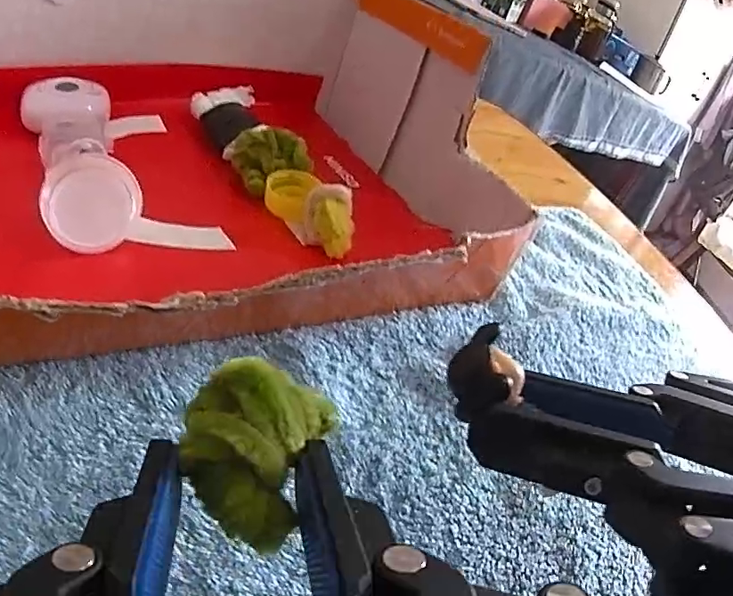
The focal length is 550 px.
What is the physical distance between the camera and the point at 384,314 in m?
0.243

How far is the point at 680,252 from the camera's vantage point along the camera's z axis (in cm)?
225.0

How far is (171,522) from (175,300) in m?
0.069

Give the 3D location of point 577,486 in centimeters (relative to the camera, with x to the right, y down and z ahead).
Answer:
(5.6, 4.6, 12.7)

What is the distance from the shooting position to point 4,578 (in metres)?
0.107

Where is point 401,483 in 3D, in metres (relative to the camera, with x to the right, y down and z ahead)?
(0.014, 0.064, 0.184)

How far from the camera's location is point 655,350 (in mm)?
335

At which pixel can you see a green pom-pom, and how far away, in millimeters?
(250,439), 107 millimeters

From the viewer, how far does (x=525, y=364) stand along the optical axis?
10.15 inches

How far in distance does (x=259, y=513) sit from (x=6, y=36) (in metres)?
0.292

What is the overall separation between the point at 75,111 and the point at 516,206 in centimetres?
23.2

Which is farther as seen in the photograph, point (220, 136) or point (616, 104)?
point (616, 104)

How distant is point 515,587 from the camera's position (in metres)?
0.171

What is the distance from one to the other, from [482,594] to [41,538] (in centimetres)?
11.7

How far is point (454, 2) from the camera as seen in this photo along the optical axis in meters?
1.080

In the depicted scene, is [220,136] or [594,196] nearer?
[220,136]

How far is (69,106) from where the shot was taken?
0.244 m

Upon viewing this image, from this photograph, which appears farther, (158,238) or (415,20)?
(415,20)
